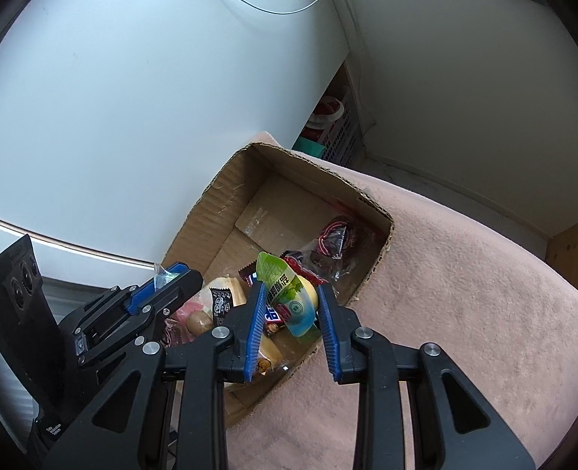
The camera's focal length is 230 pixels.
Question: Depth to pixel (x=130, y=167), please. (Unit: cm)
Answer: 20.0 cm.

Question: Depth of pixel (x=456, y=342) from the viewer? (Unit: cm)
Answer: 15.3 cm.

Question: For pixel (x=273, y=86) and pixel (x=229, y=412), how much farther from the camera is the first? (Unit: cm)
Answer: 12.8 cm.

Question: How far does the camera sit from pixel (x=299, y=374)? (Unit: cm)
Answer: 20.3 cm.

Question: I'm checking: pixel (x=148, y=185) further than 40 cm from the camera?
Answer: No.

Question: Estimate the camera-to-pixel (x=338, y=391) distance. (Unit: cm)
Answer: 18.4 cm.

